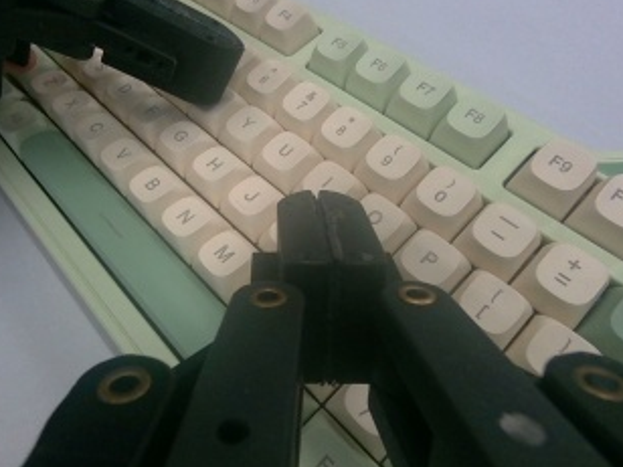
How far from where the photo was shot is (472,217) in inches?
5.07

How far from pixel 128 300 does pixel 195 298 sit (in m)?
0.02

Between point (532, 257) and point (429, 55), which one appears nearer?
point (532, 257)

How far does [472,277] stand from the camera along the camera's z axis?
0.12 meters

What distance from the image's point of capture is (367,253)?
3.28 inches

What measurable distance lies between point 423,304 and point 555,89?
0.562 feet

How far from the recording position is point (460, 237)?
0.12 metres

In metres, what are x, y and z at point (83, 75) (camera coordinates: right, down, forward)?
(-0.092, -0.064, 0.172)

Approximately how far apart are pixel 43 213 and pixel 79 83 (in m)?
0.06

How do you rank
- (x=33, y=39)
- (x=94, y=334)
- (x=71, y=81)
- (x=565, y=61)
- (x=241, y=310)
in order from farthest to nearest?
(x=565, y=61) > (x=71, y=81) > (x=94, y=334) > (x=33, y=39) > (x=241, y=310)

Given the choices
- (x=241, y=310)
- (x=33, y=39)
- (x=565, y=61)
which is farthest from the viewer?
(x=565, y=61)

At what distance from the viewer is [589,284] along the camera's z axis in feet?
0.37

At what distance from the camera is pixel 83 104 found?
0.16 metres

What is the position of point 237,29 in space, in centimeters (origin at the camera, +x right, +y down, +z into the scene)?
(-3.1, -8.7, 18.4)

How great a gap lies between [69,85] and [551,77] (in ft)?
0.68

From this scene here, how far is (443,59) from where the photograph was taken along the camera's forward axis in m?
0.21

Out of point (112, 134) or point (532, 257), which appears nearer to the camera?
point (532, 257)

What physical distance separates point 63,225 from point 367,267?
11.1 centimetres

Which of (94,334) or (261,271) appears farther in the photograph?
(94,334)

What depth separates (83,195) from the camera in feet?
0.47

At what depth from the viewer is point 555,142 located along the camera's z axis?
13.0 centimetres

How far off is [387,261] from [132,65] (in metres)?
0.10

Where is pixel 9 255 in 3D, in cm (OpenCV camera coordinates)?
(-11.7, 0.9, 16.3)
